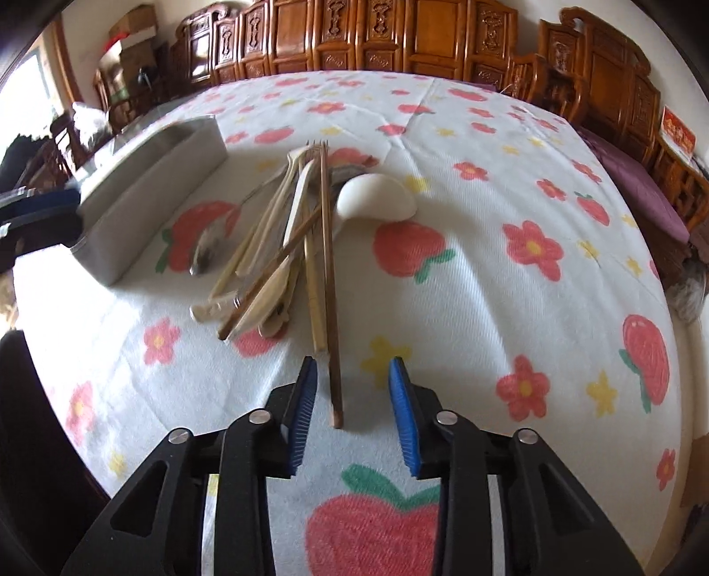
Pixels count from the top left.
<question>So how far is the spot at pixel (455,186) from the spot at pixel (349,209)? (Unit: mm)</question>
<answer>104 mm</answer>
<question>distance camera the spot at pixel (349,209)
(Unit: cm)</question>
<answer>16.5 cm</answer>
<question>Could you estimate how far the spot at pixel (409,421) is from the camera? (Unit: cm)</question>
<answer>7.9 cm</answer>
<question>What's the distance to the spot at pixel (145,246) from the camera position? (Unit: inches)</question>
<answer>7.5 in</answer>
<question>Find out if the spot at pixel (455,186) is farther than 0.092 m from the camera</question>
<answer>Yes</answer>
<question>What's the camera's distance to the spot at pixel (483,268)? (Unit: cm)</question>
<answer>15.9 cm</answer>
